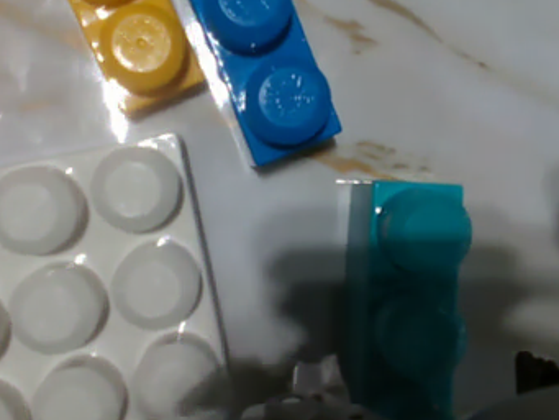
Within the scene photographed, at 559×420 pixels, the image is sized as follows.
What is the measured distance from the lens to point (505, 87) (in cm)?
28.6

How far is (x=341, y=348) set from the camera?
0.279 metres

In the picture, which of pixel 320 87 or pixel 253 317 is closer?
pixel 320 87

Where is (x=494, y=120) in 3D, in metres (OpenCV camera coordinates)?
(0.083, -0.035, 0.286)

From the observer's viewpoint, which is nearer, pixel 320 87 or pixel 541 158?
pixel 320 87

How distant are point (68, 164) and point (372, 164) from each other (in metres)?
0.111

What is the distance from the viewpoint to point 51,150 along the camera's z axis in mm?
269

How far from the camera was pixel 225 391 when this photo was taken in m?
0.250

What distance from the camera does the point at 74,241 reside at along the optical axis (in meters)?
0.245

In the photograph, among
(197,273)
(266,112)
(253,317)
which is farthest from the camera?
(253,317)

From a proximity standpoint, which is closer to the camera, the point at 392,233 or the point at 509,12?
the point at 392,233

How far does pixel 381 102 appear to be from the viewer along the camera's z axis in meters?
0.281

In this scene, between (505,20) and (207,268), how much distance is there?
0.489ft

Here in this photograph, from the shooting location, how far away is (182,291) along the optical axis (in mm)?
236

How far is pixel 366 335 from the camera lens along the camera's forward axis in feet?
0.779

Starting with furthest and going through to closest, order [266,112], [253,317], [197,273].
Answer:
[253,317], [197,273], [266,112]

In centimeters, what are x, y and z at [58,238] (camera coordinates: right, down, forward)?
(-6.9, 0.9, 23.3)

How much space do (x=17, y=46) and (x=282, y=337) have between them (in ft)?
0.466

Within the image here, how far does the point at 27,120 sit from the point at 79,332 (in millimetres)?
82

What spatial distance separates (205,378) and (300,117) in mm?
90

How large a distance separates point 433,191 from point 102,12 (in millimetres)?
124

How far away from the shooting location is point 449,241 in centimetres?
22.8

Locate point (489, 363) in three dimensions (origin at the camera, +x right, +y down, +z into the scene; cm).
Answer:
(8.2, 6.0, 28.8)
